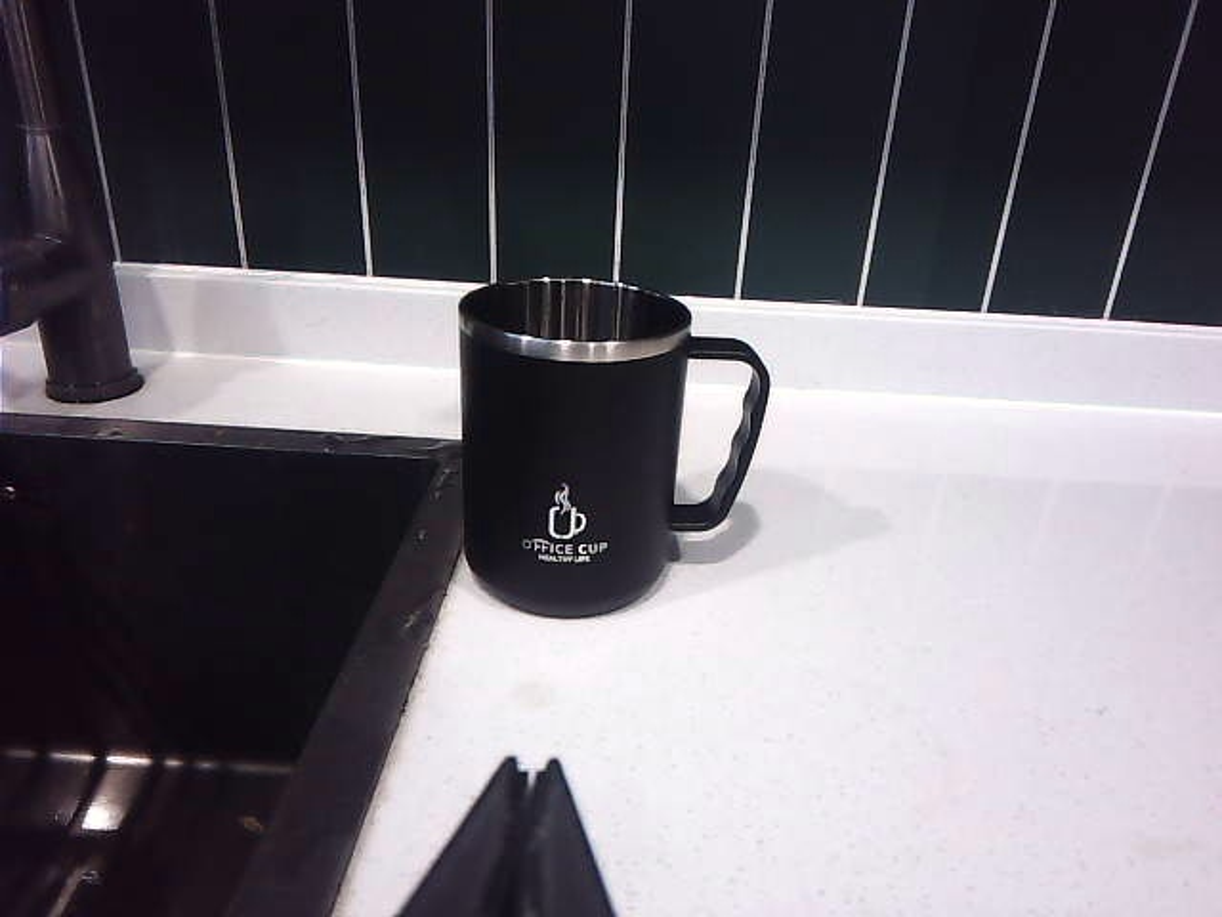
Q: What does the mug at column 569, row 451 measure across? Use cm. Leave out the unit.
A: 11.2
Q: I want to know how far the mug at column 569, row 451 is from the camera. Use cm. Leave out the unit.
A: 29.1
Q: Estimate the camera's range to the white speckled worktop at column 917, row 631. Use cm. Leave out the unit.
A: 33.3
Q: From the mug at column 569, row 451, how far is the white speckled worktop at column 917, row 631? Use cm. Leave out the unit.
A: 15.3
